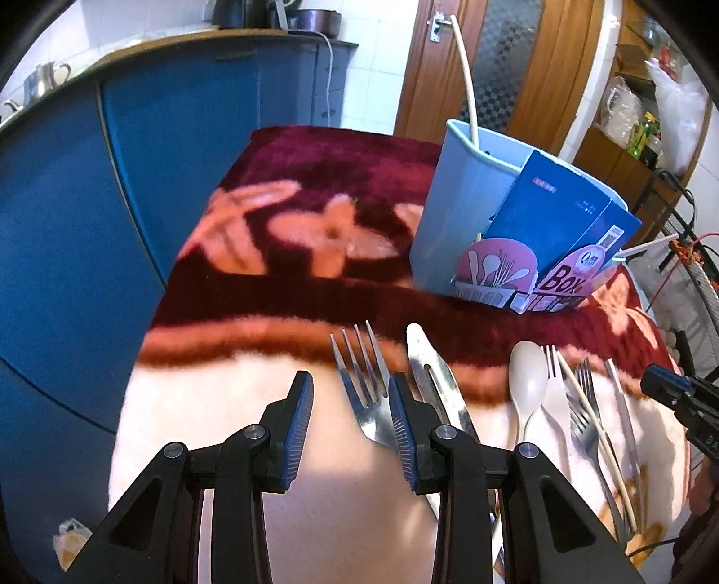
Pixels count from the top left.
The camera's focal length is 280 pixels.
Is point (351, 374) more than 30 cm from where the picture was taken?
=> no
Estimate depth: point (177, 239). Tell me briefly.
=> The depth is 55.3 cm.
From this vantage point, how far off is point (522, 261)? Tell me briefly.
=> Looks like 14.1 cm.
